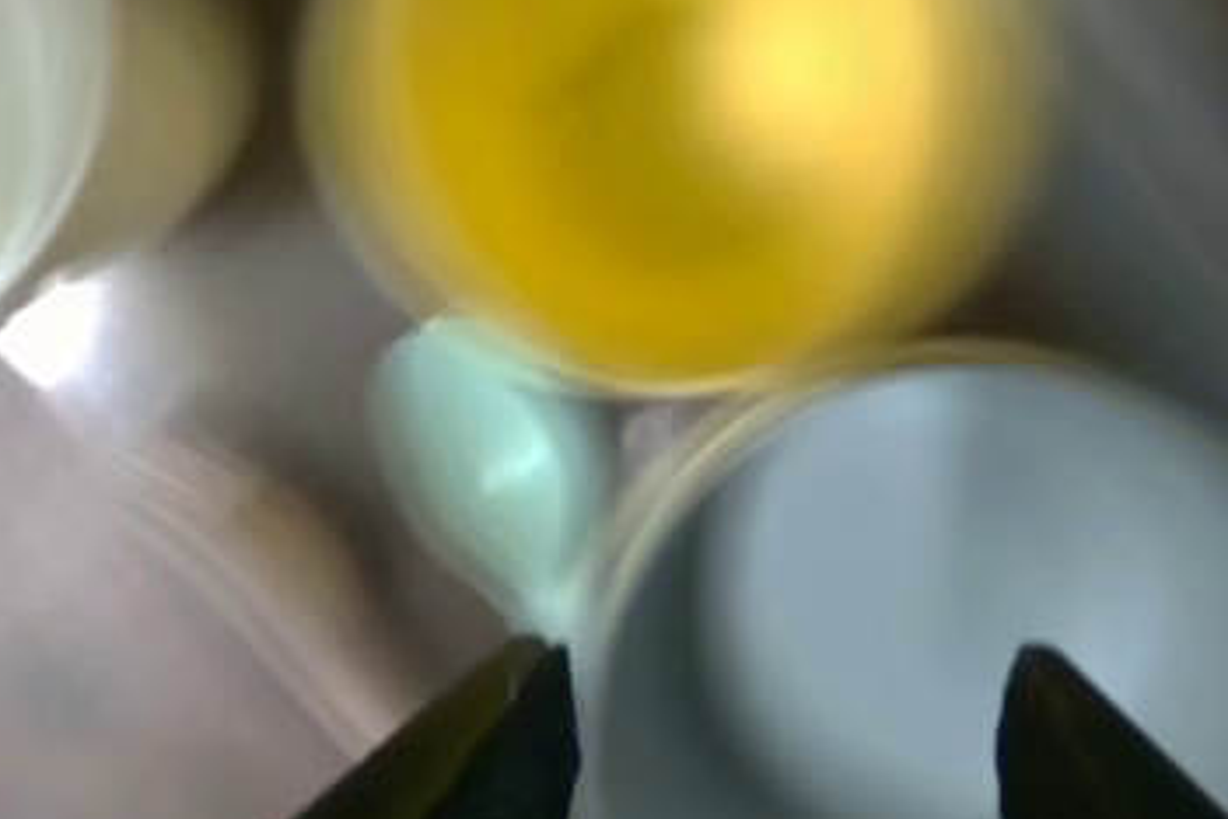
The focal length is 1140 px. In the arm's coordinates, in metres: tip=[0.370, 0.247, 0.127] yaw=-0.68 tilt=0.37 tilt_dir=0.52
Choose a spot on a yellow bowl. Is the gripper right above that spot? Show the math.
Yellow bowl: at (669, 145)
Where the gripper would land: (682, 436)
Error right in the image ≈ -0.006 m
Error up in the image ≈ 0.053 m
Image right, in the arm's axes = (cos(yaw), sin(yaw)) = (cos(-0.68), sin(-0.68)) = (0.778, -0.629)
Image up, in the arm's axes = (-sin(yaw), cos(yaw)) = (0.629, 0.778)
Move = error right · image right + error up · image up = -0.006 · (0.778, -0.629) + 0.053 · (0.629, 0.778) = (0.029, 0.045) m
New position = tip + move = (0.370, 0.247) + (0.029, 0.045) = (0.399, 0.292) m
Length of the move = √(0.029² + 0.045²) = 0.054 m
Lined up (within 0.02 m)? 0.054 ≥ 0.02, so no
